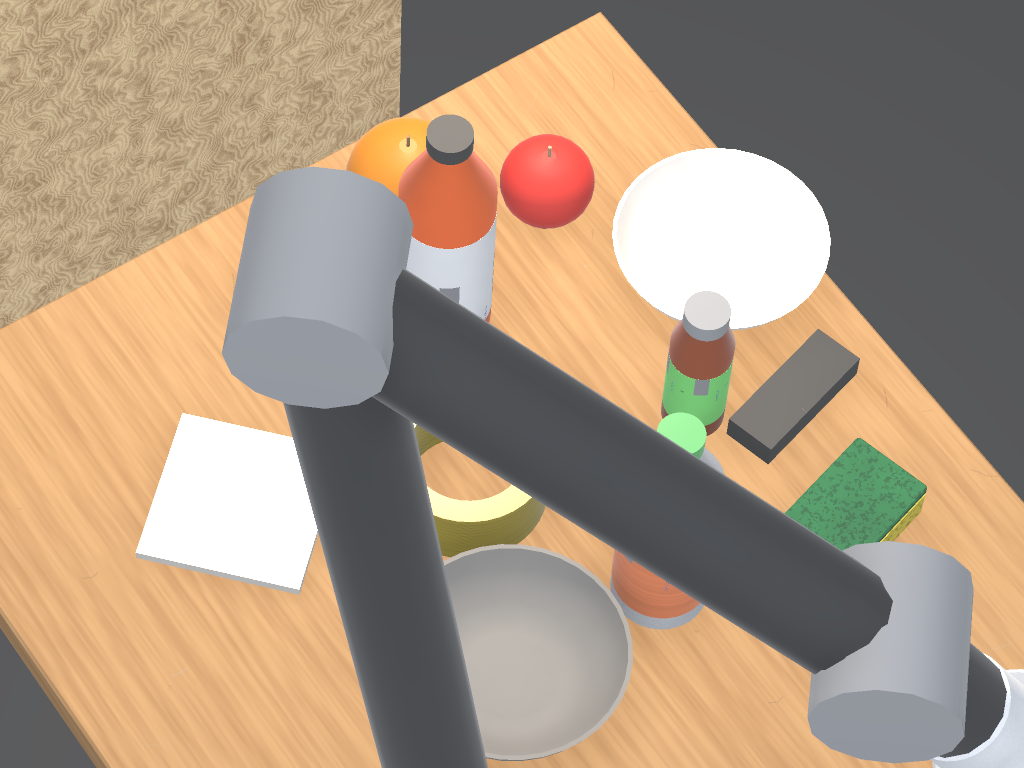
The distance separating the bottle at x=452, y=215 and the sponge at x=860, y=499 is roughly 0.32 m.
The depth of the sponge at x=860, y=499 is 2.36 m.
The extra depth of point x=618, y=24 over the bowl at x=537, y=648 is 1.12 m.
By my estimate, the bottle at x=452, y=215 is 2.32 m from the camera.
